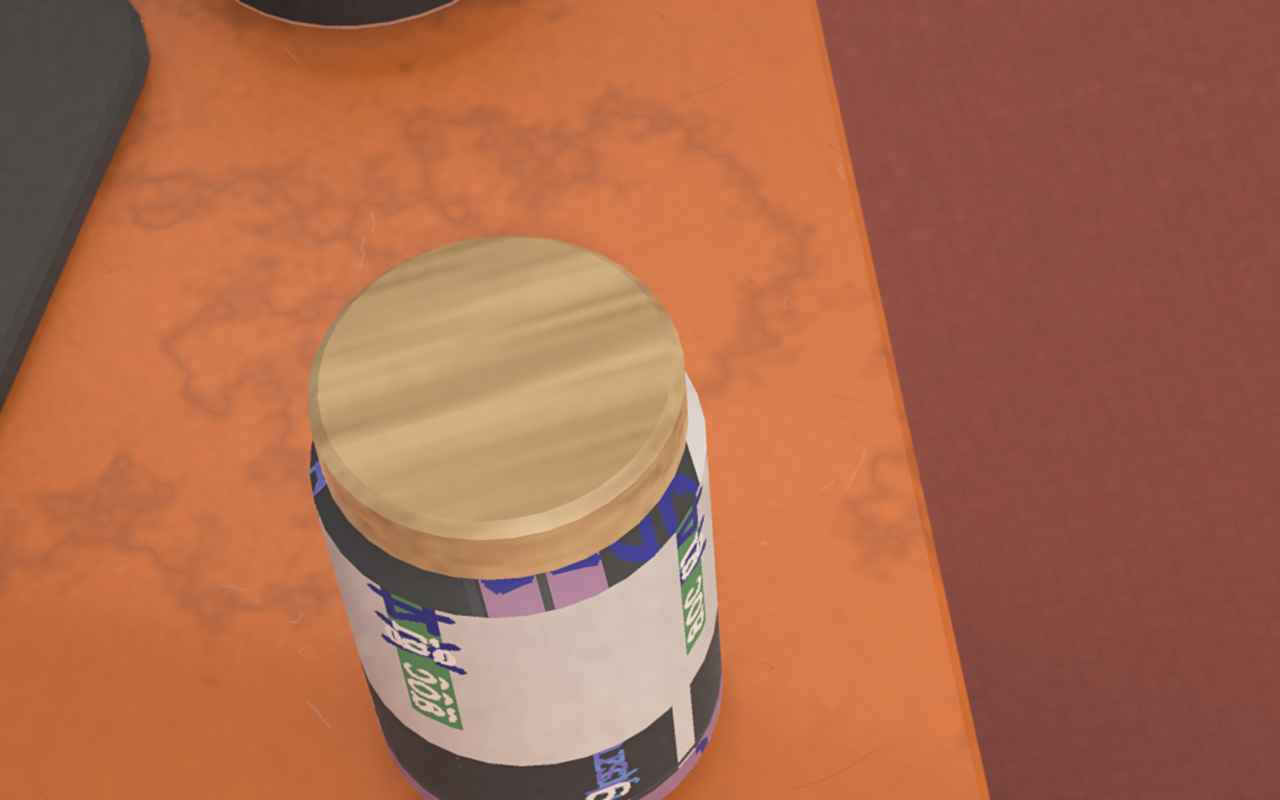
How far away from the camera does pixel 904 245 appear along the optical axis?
1.351 m

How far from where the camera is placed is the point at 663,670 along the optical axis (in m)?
0.425

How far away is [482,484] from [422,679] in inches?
1.89

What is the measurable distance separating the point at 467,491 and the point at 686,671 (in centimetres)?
6.9

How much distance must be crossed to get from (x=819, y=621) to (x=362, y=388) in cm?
12.5

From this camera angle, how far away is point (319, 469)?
40.9cm

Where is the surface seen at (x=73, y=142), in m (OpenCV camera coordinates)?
(-0.124, -0.056, 0.555)

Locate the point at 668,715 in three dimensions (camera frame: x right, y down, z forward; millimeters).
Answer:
(5, 54, 437)

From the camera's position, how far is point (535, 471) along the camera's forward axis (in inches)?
15.10

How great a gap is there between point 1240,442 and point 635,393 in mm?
922

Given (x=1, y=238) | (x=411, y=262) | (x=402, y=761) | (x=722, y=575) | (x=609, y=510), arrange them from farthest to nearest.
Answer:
(x=1, y=238) > (x=722, y=575) > (x=402, y=761) > (x=411, y=262) > (x=609, y=510)

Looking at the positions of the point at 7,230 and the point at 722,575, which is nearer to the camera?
the point at 722,575

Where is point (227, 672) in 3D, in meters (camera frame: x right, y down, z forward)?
(-0.079, 0.052, 0.485)

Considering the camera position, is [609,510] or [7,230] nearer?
[609,510]

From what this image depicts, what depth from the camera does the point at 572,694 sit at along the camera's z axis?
0.414 m

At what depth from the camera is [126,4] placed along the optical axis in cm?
58.1

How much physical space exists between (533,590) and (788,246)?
6.55 inches

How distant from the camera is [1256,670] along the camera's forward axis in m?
1.187

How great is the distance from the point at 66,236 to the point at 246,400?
0.058 m

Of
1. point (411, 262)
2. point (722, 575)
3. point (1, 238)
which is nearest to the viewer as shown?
point (411, 262)

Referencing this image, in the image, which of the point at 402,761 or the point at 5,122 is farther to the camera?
the point at 5,122

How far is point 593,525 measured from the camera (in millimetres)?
384

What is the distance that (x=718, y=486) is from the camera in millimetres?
503
